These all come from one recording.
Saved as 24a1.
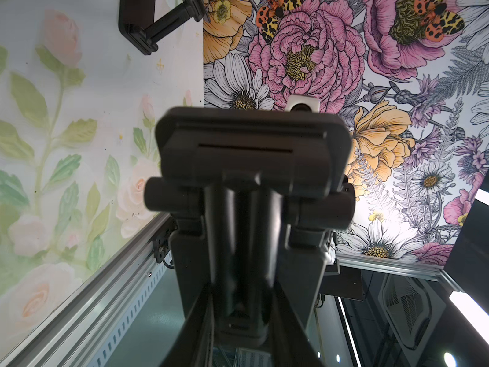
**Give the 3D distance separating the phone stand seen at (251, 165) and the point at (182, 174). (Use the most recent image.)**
About 1 in.

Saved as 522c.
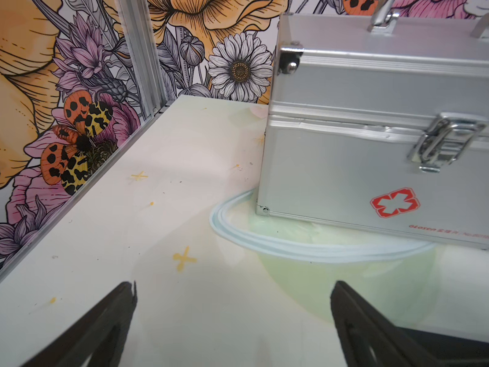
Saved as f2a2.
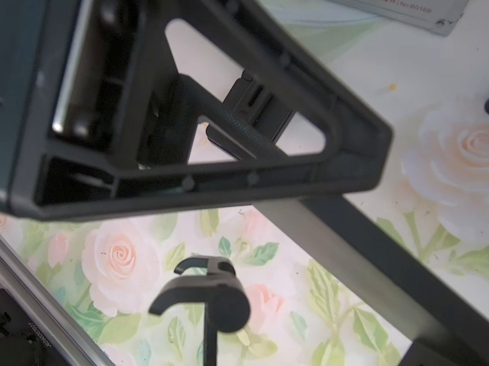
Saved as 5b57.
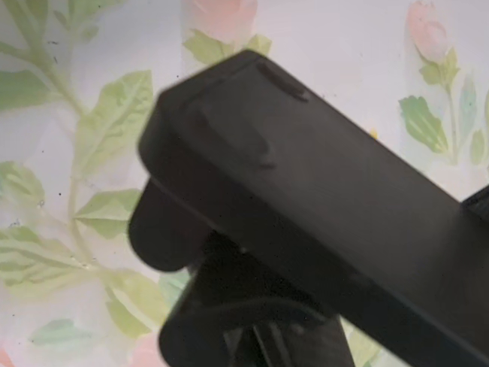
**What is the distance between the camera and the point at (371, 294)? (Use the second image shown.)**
It's about 8 in away.

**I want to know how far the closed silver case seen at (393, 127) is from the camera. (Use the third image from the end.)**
I'd estimate 6 in.

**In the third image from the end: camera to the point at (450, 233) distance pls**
Maybe 9 in.

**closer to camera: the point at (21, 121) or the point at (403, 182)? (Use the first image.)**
The closer one is the point at (21, 121).

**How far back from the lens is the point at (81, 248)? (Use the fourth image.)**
About 10 in from the camera.

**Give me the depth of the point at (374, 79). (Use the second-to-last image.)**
Looks like 12 in.

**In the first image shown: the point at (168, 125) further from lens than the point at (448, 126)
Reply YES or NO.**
NO

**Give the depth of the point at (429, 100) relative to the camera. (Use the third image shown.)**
It's 12 in away.

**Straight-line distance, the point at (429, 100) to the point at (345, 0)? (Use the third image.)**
Best guess: 5 in.

